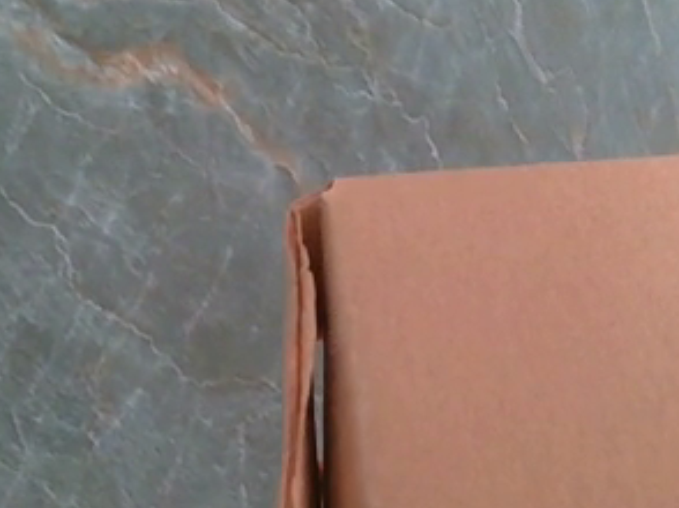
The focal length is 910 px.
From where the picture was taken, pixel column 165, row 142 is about 0.190 meters away.
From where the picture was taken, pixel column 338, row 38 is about 0.226 meters away.
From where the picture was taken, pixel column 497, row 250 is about 0.068 meters away.
